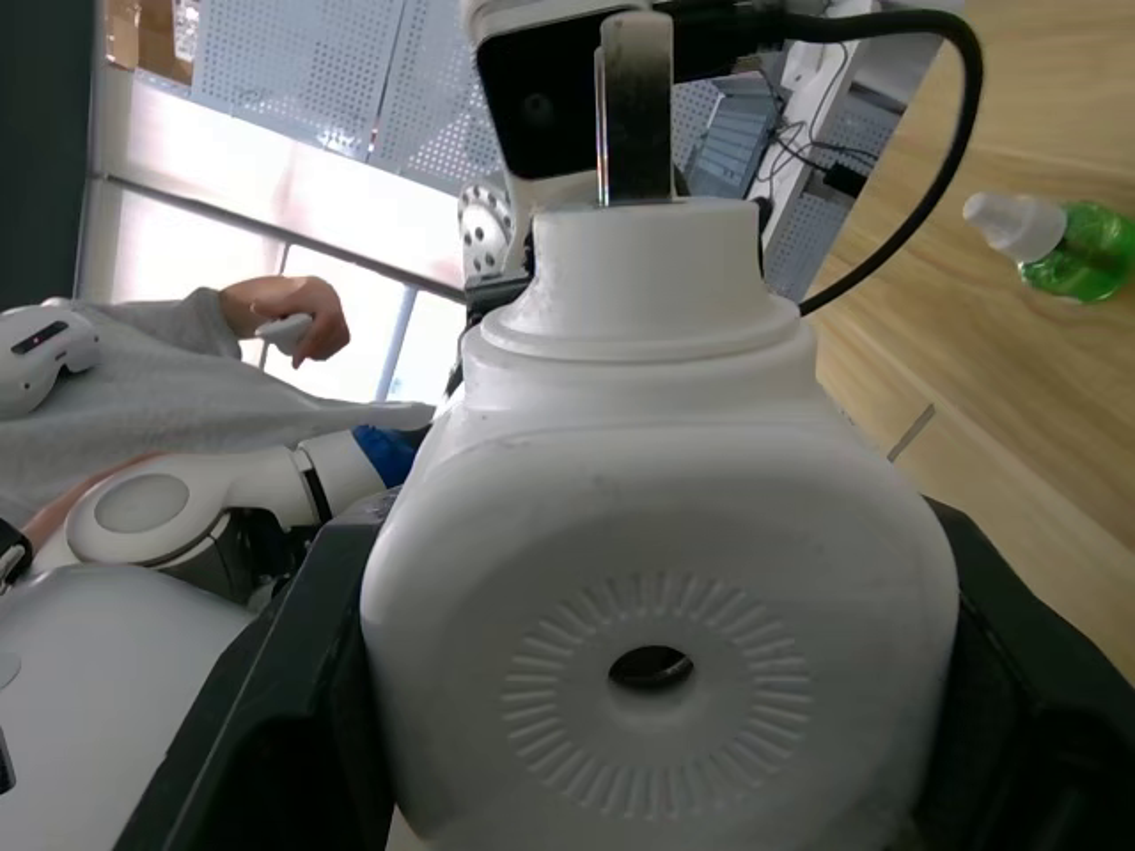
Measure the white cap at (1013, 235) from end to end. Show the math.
Physical size ≈ 2.8 cm
Opposite edges: (1012, 257), (1016, 197)
Apparent size = √((1016 − 1012)² + (257 − 197)²) = 60 px
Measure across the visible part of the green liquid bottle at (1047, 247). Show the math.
Physical size ≈ 4.2 cm
Opposite edges: (1044, 290), (1052, 203)
Apparent size = √((1052 − 1044)² + (290 − 203)²) = 87 px
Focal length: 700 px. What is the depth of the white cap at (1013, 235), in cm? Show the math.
Distance = focal length × physical size ÷ apparent size = 700 × 2.8 ÷ 60 = 32.7 cm
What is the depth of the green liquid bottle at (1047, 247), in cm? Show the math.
Distance = focal length × physical size ÷ apparent size = 700 × 4.2 ÷ 87 = 33.8 cm
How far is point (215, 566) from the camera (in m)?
0.302
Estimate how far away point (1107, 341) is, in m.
0.322
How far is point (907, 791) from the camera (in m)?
0.069
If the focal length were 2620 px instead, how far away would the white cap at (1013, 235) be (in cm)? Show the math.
Distance = focal length × physical size ÷ apparent size = 2620 × 2.8 ÷ 60 = 122.3 cm
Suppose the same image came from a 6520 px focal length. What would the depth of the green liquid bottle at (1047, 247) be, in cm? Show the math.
Distance = focal length × physical size ÷ apparent size = 6520 × 4.2 ÷ 87 = 314.8 cm
